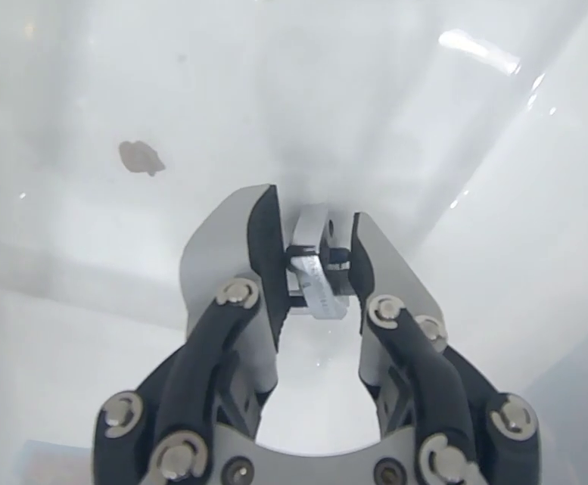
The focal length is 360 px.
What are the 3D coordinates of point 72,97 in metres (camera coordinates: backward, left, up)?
(-0.103, 0.065, 0.042)

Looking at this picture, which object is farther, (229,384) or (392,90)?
(392,90)

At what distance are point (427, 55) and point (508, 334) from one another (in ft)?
0.49

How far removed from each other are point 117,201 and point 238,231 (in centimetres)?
4.9

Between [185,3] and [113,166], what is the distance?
0.05 metres

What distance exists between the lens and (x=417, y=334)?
0.279ft

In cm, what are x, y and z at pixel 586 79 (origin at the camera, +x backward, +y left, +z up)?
(-10.9, -9.6, 5.3)

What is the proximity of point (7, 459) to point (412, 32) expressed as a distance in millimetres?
304

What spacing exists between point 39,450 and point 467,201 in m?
0.27

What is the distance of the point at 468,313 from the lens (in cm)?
17.2

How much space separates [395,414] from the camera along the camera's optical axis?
82 millimetres

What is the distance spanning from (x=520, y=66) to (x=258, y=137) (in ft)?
0.28

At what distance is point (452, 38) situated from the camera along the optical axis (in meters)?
0.10

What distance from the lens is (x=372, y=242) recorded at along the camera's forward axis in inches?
4.55

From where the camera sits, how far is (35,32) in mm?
92

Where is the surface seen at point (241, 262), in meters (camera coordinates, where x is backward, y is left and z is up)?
(-0.101, 0.014, -0.005)

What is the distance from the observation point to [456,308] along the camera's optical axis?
0.555 ft

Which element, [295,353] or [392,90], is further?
[295,353]

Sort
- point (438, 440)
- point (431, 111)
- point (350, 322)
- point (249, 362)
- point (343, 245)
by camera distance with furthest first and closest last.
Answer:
1. point (350, 322)
2. point (343, 245)
3. point (431, 111)
4. point (249, 362)
5. point (438, 440)

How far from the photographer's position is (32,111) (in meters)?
0.10

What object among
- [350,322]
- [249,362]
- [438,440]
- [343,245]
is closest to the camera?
[438,440]

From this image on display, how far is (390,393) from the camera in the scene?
3.33 inches
